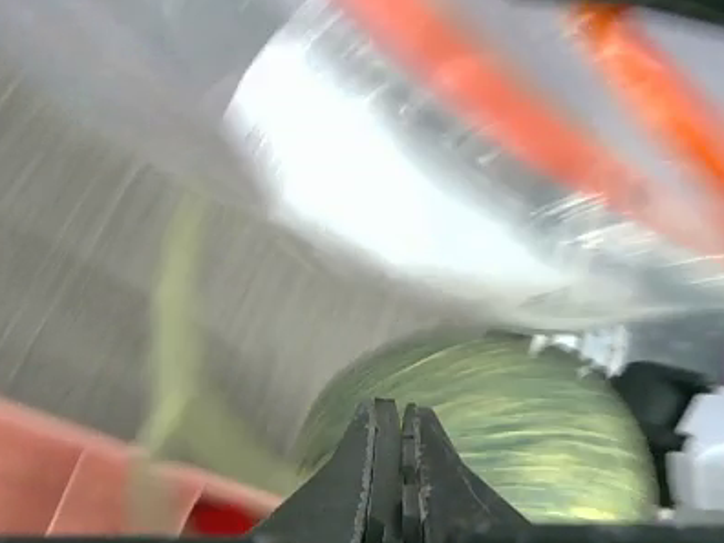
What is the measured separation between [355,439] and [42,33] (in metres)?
0.492

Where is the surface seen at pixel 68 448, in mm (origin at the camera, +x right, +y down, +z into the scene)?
(-144, 87, 357)

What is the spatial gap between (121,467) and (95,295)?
0.138 meters

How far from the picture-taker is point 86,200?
484 millimetres

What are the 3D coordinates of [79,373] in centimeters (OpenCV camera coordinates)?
(-17.0, 6.2, 44.2)

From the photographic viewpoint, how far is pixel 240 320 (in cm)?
49.5

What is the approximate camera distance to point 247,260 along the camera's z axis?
51.4cm

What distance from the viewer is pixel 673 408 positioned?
0.424 m

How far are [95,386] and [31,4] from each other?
10.66 inches

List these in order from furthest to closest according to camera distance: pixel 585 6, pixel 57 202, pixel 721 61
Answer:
pixel 721 61
pixel 57 202
pixel 585 6

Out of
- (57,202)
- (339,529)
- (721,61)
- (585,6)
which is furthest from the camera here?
(721,61)

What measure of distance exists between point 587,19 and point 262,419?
0.368 meters

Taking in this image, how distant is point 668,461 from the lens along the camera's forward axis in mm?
407

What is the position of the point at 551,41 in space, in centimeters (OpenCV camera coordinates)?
(15.6, -18.9, 59.4)

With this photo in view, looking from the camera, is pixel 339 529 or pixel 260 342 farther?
pixel 260 342

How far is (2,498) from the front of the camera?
15.70 inches

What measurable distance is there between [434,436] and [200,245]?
409 mm

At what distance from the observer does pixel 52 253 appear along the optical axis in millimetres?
463

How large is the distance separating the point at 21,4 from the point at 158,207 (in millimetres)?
167

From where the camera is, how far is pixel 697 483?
39.8 centimetres

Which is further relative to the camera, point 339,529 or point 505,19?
point 505,19

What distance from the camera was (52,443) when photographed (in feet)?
1.168
